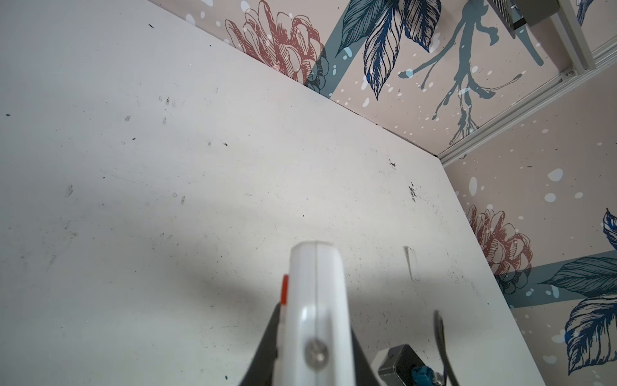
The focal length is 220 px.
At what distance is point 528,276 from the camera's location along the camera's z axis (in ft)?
2.015

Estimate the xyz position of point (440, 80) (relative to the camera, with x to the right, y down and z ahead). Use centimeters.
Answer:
(38.7, -29.3, 63.2)

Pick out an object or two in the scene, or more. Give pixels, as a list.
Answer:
- remote control (315, 284)

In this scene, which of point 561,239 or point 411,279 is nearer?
point 411,279

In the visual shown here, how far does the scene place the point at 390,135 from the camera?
699 millimetres

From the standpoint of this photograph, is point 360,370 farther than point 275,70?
No

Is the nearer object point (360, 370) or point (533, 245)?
point (360, 370)

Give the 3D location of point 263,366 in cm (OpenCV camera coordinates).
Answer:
(-1.3, 4.9, 6.4)

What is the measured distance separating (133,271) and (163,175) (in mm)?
108

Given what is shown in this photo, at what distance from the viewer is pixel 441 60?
0.584 metres

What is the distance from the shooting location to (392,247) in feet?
1.448

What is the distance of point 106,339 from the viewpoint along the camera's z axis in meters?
0.182

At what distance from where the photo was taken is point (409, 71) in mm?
603

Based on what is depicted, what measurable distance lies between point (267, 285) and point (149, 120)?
257 mm

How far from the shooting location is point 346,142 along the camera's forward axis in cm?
53.6

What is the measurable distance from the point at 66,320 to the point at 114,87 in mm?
258

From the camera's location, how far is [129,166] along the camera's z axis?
252mm

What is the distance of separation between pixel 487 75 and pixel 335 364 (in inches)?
33.15
